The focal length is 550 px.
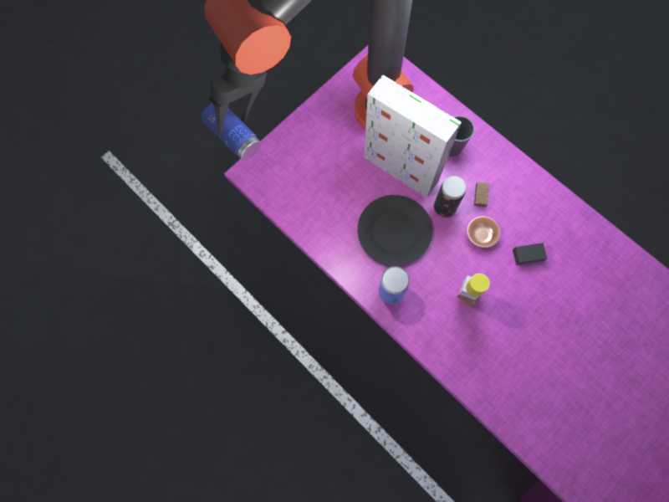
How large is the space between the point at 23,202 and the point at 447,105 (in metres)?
1.949

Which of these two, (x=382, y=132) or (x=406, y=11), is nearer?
(x=406, y=11)

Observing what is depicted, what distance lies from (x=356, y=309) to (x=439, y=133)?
4.029ft

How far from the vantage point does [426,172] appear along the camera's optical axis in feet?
4.314

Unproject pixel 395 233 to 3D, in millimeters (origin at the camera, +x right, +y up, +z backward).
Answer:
(156, 46, -1405)

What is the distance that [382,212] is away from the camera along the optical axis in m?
1.420

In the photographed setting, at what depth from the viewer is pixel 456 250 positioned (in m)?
1.391

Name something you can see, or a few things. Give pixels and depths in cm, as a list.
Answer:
- bowl (483,232): 139.9 cm
- jar (233,133): 115.8 cm
- cylinder (477,284): 122.8 cm
- plate (395,230): 140.7 cm

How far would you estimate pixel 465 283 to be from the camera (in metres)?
1.283

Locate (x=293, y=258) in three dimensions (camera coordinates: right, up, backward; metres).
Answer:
(-0.177, -0.034, -2.333)

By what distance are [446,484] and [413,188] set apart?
4.065 ft

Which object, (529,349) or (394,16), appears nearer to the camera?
(394,16)

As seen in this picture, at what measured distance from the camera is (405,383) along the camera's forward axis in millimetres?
2174

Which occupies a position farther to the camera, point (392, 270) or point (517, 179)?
point (517, 179)

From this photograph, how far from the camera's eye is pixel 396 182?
1.448m

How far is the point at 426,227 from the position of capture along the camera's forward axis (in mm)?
1397

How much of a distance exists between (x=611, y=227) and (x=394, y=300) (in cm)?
59.8

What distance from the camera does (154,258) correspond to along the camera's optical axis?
2.351 m
